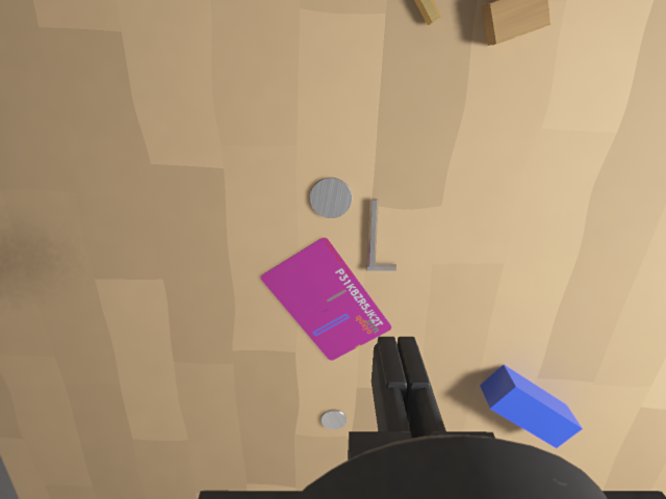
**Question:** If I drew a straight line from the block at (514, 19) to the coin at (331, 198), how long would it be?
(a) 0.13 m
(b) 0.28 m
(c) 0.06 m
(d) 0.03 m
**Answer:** (a) 0.13 m

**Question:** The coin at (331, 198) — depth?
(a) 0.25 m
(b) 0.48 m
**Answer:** (a) 0.25 m

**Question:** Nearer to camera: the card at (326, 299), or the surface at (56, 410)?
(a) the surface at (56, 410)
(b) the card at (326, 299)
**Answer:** (b) the card at (326, 299)

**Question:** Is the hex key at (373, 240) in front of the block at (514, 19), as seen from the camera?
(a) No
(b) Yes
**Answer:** (a) No

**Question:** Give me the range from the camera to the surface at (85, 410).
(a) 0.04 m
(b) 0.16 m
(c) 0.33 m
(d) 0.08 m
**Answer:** (c) 0.33 m

